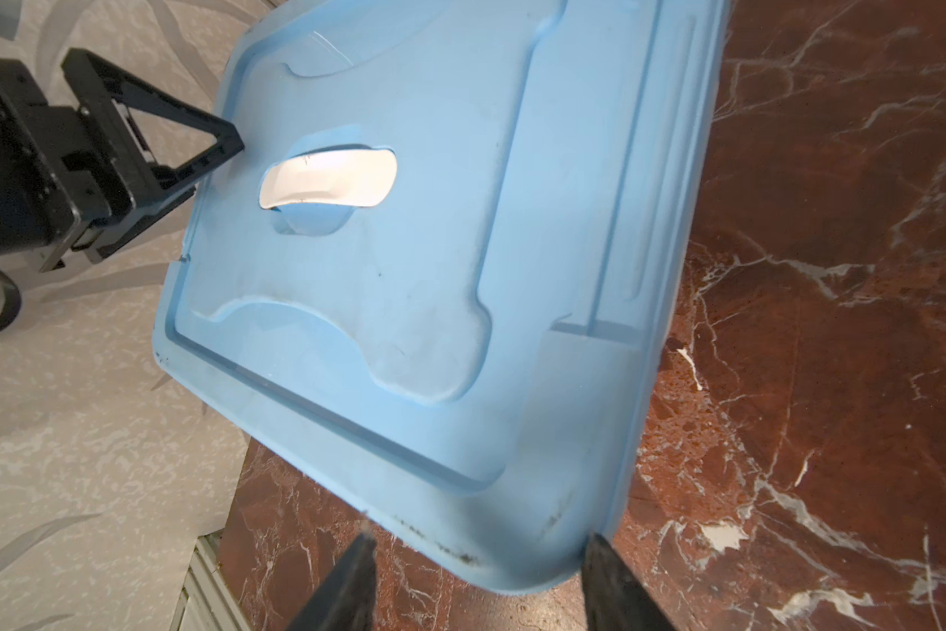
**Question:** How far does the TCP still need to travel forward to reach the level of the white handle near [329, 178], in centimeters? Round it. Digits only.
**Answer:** 13

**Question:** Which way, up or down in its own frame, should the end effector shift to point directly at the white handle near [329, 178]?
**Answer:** up

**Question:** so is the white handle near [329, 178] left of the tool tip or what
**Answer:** Yes.

